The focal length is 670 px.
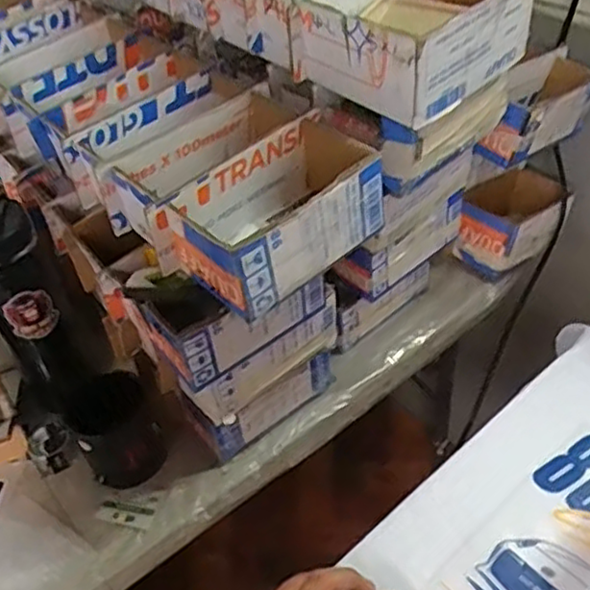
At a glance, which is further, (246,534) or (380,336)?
(246,534)

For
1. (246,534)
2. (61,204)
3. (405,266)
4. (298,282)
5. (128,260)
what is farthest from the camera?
(246,534)

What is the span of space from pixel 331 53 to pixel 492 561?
42.2cm

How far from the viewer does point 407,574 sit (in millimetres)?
473

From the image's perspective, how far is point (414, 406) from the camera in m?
1.436

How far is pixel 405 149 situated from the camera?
0.582 m

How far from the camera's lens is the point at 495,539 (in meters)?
0.488

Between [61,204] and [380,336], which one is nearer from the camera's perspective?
[61,204]

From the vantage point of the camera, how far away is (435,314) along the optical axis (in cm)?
82.6

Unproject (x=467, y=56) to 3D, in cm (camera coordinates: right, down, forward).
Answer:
(13.9, -19.2, 53.9)

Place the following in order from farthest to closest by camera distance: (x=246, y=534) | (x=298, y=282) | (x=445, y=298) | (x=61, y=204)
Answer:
(x=246, y=534) > (x=445, y=298) > (x=61, y=204) > (x=298, y=282)

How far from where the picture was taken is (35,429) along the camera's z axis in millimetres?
740

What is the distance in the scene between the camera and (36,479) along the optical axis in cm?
71.3

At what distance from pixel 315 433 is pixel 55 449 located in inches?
11.20

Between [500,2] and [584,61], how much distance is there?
1.106 feet

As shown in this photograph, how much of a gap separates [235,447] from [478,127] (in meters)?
0.404

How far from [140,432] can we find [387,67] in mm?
422

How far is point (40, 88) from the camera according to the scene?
668 mm

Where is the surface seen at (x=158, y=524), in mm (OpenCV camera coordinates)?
(-137, 230, 670)

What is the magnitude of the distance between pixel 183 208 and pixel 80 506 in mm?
357

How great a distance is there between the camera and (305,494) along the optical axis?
140.8 cm

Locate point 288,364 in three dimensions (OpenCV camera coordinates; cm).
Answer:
(-0.6, 6.9, 66.4)

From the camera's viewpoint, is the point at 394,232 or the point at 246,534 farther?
the point at 246,534
